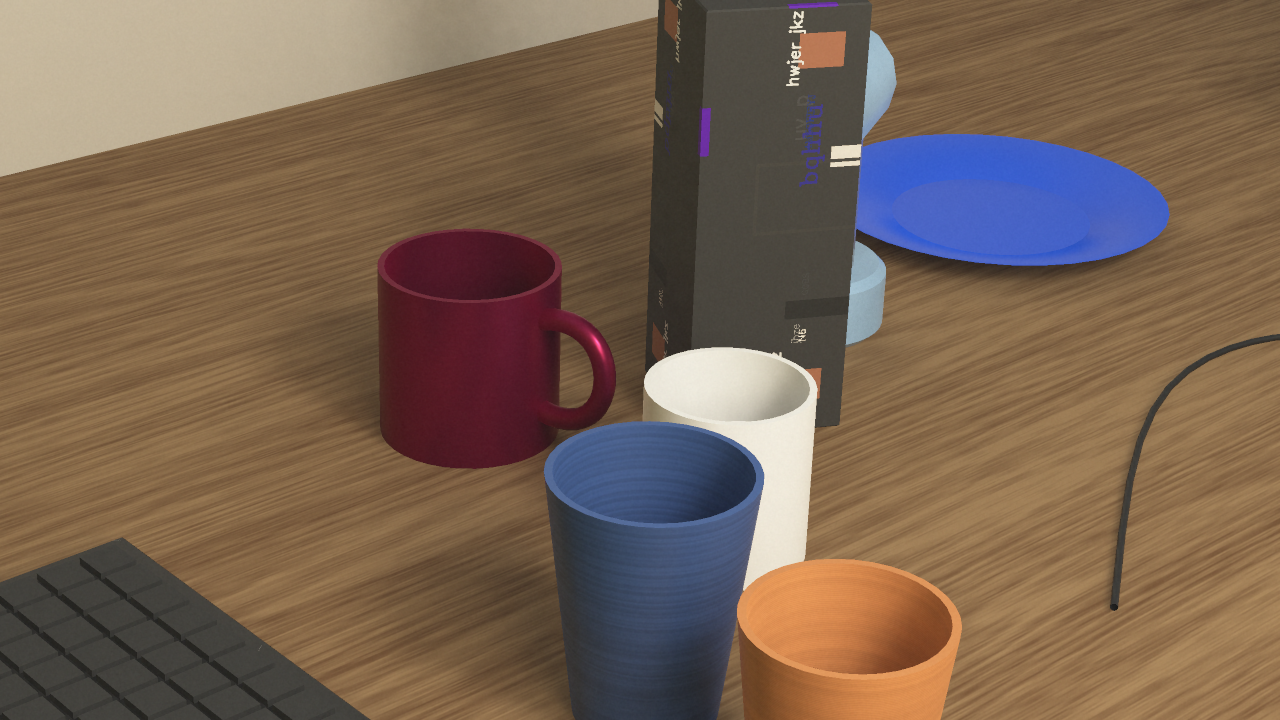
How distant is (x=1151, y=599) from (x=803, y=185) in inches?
9.16

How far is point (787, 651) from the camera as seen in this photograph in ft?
2.597

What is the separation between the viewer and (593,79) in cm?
151.4

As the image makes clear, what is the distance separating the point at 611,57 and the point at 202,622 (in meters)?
0.743

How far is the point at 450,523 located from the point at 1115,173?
1.742ft

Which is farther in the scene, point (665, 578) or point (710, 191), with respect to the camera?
point (710, 191)

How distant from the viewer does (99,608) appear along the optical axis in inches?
35.50

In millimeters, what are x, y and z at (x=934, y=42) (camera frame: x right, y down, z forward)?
(201, -217, 1605)

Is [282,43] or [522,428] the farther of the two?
[282,43]

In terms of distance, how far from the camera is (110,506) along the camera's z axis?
1002mm

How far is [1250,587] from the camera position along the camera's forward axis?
0.972 metres

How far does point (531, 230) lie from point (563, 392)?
197 millimetres

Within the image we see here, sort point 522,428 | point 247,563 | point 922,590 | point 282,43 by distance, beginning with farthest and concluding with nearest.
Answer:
point 282,43 → point 522,428 → point 247,563 → point 922,590

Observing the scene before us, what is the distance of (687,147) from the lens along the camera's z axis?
1.029 metres

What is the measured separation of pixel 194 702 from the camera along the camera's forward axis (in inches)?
33.40

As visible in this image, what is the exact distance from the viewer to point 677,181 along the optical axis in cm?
104.9

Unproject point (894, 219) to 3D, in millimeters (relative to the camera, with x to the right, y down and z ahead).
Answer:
(141, -78, 1306)
